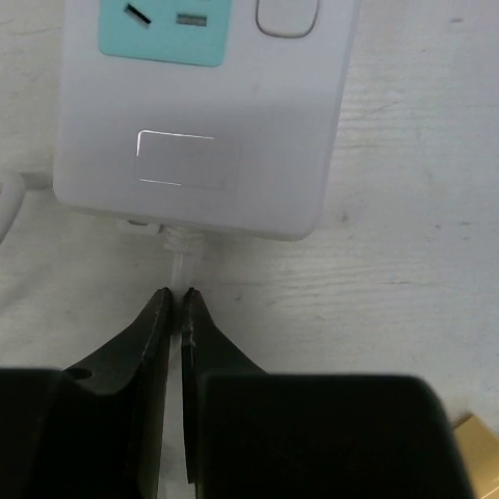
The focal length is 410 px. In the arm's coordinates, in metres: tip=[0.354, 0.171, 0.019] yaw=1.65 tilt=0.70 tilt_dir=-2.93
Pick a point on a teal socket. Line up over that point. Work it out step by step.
Teal socket: at (182, 31)
Spot straight below the gripper: (178, 301)
Error right in the image ≈ 0.005 m
Error up in the image ≈ 0.081 m
Image right, in the arm's axes = (cos(yaw), sin(yaw)) = (cos(1.65), sin(1.65)) = (-0.079, 0.997)
Image up, in the arm's axes = (-sin(yaw), cos(yaw)) = (-0.997, -0.079)
Move = error right · image right + error up · image up = 0.005 · (-0.079, 0.997) + 0.081 · (-0.997, -0.079) = (-0.081, -0.001) m
Target = tip + move = (0.354, 0.171) + (-0.081, -0.001) = (0.273, 0.170) m
Length of the move = √((-0.081)² + (-0.001)²) = 0.081 m
Lined up already (within 0.02 m)? 0.081 ≥ 0.02, so no
